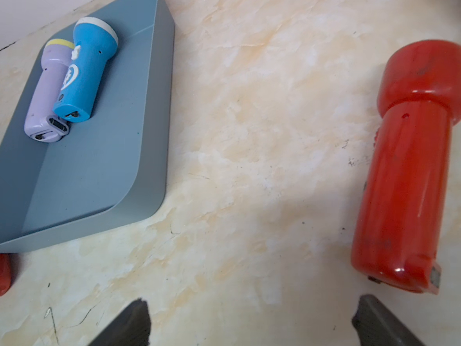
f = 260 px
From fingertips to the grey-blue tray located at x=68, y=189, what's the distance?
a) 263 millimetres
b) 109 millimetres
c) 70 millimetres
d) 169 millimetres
a
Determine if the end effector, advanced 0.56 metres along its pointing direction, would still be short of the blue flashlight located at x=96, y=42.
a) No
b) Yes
a
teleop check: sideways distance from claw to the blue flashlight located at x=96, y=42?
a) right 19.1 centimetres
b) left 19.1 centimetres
b
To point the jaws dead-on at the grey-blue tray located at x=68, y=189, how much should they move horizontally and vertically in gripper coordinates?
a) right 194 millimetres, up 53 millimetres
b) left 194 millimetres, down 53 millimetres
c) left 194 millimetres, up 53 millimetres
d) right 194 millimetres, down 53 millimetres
b
